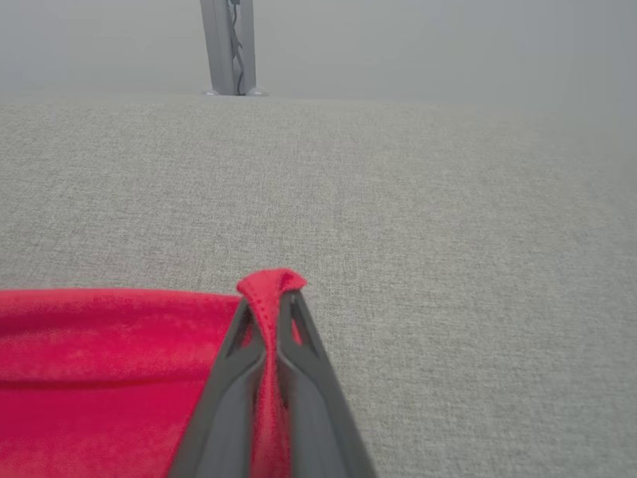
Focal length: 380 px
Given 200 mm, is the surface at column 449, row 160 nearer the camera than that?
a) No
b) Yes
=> a) No
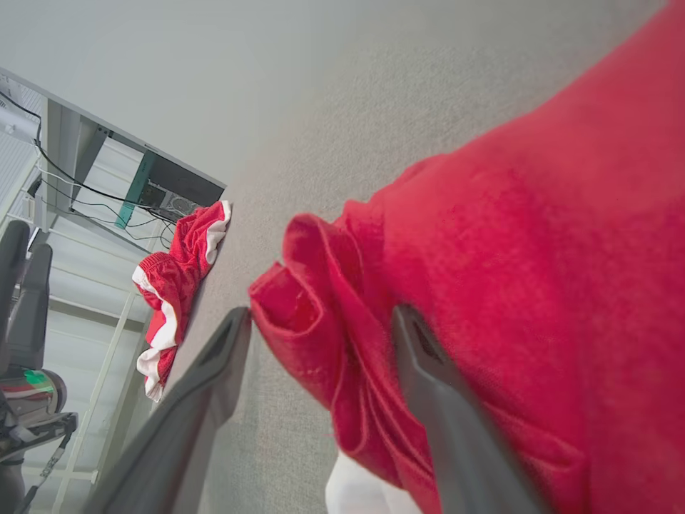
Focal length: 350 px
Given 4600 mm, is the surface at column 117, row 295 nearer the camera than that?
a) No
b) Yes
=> b) Yes
